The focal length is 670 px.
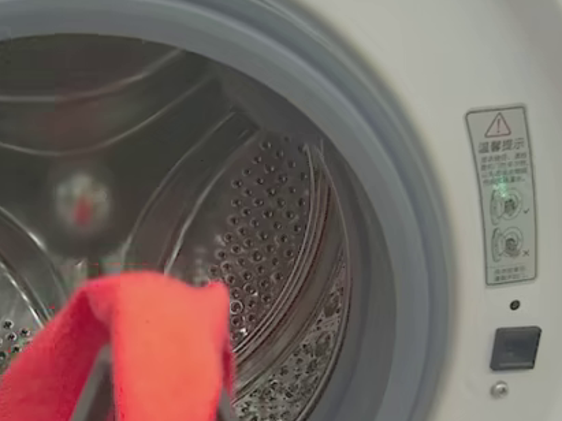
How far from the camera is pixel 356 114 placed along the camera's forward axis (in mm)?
271

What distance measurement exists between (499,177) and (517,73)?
4.2 centimetres

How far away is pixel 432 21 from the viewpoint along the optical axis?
0.884 feet

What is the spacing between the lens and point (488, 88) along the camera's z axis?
285 mm

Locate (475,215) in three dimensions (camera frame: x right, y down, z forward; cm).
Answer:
(7.9, 0.3, 30.2)

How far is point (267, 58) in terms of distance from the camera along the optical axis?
9.93 inches

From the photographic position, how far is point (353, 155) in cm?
27.6

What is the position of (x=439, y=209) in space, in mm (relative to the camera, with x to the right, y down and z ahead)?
(64, 1, 297)

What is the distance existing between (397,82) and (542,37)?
55 millimetres

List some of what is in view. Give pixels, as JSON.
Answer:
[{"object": "red clothes", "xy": [149, 379]}]

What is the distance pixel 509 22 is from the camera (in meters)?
0.275

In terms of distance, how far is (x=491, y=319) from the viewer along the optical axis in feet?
1.045

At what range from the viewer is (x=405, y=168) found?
0.933 ft

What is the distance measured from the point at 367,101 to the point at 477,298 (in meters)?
0.105
